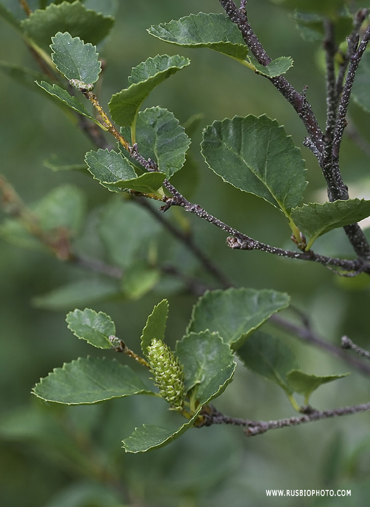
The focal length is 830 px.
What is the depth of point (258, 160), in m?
0.155
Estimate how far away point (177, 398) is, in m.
0.153
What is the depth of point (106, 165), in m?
0.143
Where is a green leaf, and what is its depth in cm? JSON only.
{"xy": [89, 382], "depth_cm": 15.7}
